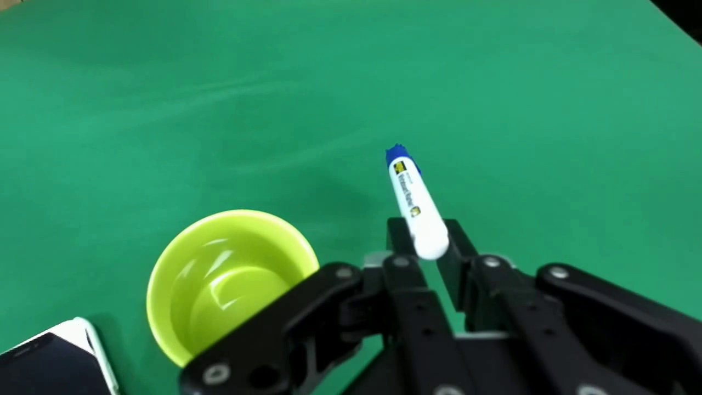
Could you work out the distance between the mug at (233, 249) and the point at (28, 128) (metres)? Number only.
0.212
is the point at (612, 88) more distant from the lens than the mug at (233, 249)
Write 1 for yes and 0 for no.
1
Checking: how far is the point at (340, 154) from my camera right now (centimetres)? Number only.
36.8
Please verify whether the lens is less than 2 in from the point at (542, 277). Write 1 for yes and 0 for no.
0
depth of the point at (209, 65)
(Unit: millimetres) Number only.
384
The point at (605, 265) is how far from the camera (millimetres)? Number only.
370
